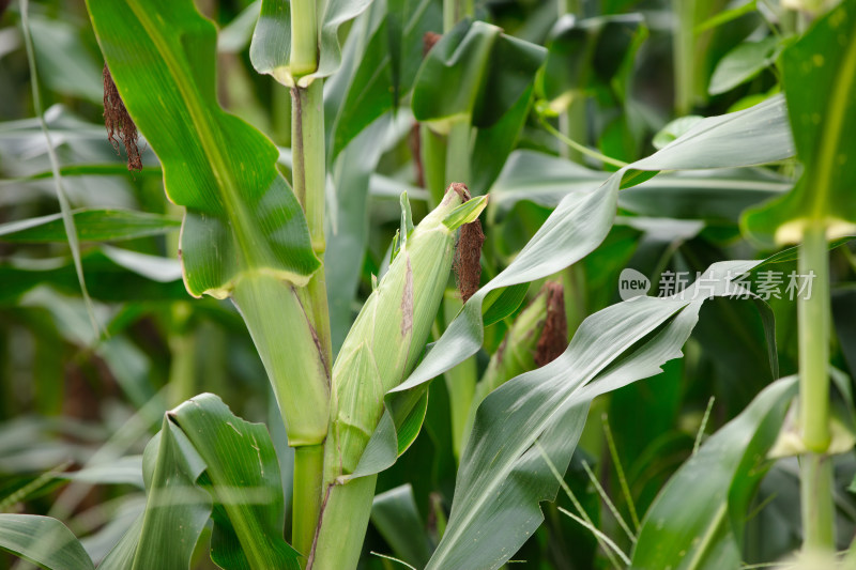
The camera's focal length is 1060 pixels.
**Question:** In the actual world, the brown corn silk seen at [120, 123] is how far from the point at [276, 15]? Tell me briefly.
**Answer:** Approximately 138 millimetres.

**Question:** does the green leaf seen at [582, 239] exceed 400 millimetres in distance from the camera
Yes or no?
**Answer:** Yes.

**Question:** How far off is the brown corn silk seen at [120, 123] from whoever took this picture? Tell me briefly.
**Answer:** About 766 millimetres from the camera.

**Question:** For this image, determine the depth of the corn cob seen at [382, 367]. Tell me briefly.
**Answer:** The camera is 747 millimetres from the corn cob seen at [382, 367].

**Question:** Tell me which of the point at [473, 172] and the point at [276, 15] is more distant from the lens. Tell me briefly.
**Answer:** the point at [473, 172]

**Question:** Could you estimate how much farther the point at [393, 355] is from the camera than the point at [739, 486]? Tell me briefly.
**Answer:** By about 127 millimetres.

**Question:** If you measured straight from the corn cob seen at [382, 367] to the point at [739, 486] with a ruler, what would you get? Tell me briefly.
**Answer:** They're about 255 millimetres apart.

